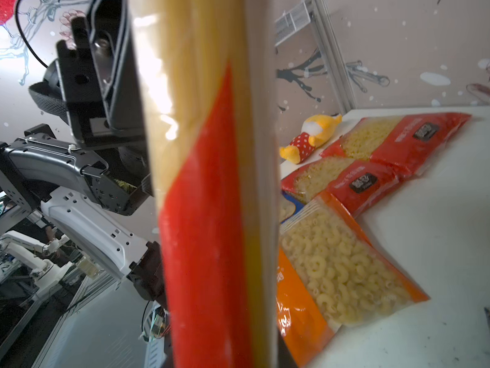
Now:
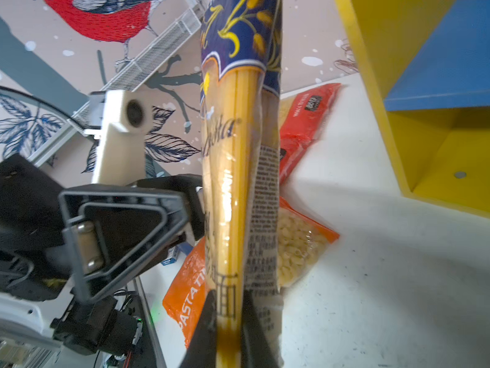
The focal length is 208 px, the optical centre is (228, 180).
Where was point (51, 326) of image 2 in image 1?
[130, 266]
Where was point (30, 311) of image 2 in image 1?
[118, 249]
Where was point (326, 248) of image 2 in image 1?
[406, 306]
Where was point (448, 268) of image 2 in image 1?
out of view
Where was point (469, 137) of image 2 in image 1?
out of view
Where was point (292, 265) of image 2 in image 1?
[359, 307]
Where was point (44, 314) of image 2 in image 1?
[127, 255]
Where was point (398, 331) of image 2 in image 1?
out of view
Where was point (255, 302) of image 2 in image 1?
moved
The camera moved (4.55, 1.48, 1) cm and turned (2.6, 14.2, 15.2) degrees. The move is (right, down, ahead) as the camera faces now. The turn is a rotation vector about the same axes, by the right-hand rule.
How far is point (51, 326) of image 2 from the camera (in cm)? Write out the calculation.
In image 1: (130, 266)
Lens distortion: small, but non-square pixels can throw off triangulation
Estimated depth: about 31.3 cm
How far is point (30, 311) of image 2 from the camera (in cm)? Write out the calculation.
In image 1: (118, 249)
Lens distortion: small, but non-square pixels can throw off triangulation
Estimated depth: about 31.0 cm
